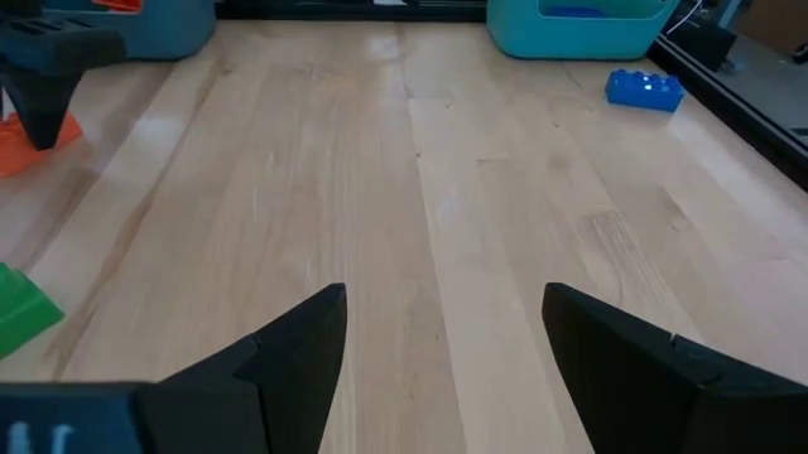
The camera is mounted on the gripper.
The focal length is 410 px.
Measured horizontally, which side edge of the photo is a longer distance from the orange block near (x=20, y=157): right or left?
right
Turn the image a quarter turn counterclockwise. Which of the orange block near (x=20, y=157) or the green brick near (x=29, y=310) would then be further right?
the green brick
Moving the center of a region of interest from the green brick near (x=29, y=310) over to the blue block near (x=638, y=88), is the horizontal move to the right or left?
right
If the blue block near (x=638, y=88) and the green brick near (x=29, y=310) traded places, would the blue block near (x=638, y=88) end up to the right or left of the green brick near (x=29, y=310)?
left
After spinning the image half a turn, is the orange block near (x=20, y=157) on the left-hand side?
no
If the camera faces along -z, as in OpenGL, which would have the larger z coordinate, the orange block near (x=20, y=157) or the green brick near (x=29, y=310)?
the green brick
